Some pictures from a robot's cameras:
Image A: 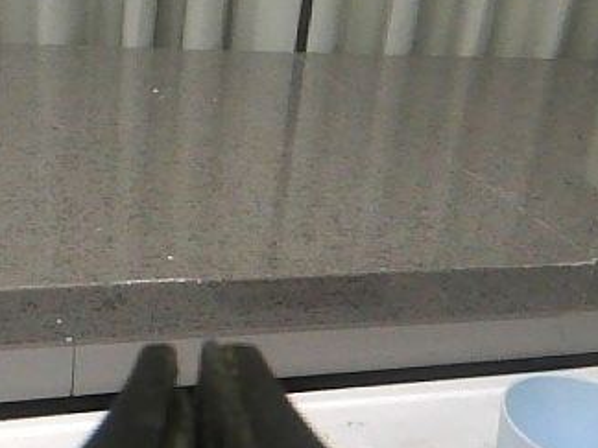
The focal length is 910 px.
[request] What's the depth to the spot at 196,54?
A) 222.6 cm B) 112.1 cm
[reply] B
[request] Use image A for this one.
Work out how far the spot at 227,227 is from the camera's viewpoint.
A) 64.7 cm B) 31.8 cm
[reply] A
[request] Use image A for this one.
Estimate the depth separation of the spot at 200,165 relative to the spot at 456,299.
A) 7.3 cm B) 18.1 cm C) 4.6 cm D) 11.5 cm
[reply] D
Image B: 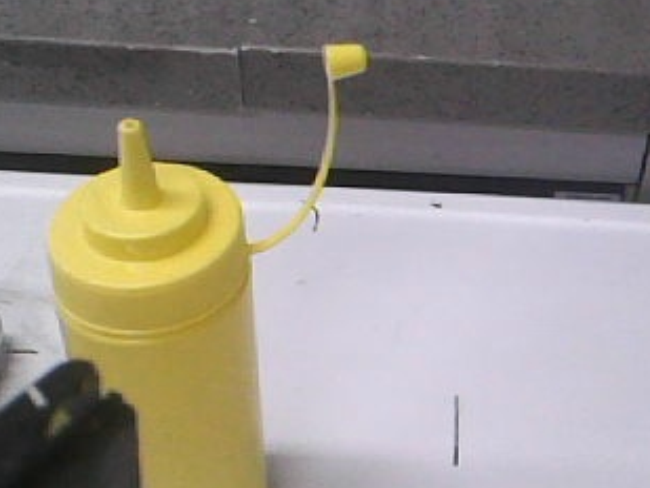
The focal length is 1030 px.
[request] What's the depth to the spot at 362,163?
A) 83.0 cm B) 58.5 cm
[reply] B
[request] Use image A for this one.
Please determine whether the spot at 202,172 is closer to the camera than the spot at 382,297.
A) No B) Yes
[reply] A
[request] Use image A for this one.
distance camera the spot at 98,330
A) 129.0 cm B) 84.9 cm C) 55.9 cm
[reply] C
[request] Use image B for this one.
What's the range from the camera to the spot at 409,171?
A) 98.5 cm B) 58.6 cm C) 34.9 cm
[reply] B
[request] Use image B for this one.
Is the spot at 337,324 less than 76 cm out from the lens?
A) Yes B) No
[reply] A
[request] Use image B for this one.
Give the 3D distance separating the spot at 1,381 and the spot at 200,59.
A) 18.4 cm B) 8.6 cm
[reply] A
